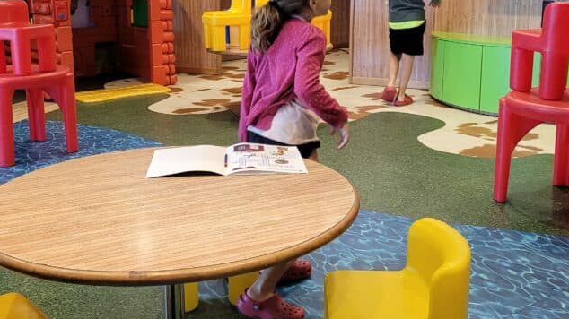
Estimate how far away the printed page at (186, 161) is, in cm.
215.2
